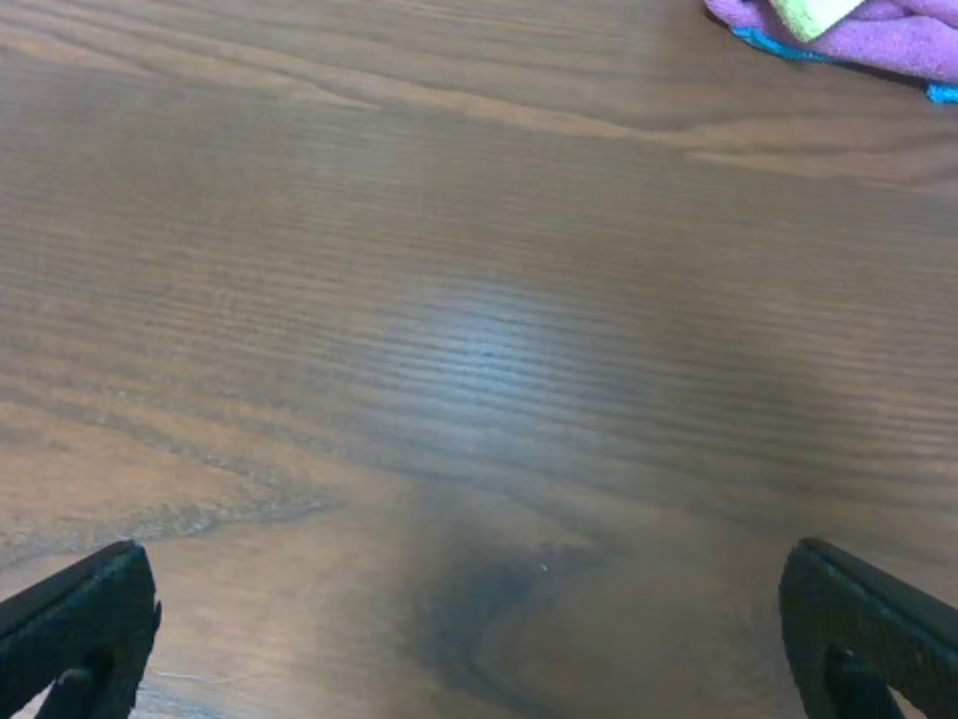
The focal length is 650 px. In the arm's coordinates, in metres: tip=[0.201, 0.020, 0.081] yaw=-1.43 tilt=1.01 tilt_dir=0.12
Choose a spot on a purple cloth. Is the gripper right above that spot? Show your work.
Purple cloth: pixel (913, 46)
Spot straight below the gripper: (446, 676)
Gap right in the picture ≈ 0.211 m
Gap up in the picture ≈ 0.262 m
Picture right, in the arm's axes = (cos(yaw), sin(yaw)) = (cos(-1.43), sin(-1.43)) = (0.140, -0.990)
Picture up, in the arm's axes = (-sin(yaw), cos(yaw)) = (0.990, 0.140)
Move = gap right · picture right + gap up · picture up = 0.211 · (0.140, -0.990) + 0.262 · (0.990, 0.140) = (0.289, -0.172) m
Target = tip + move = (0.201, 0.020) + (0.289, -0.172) = (0.490, -0.152) m
Distance to move = √(0.289² + (-0.172)²) = 0.336 m
Lined up (within 0.02 m)? 0.336 ≥ 0.02, so no
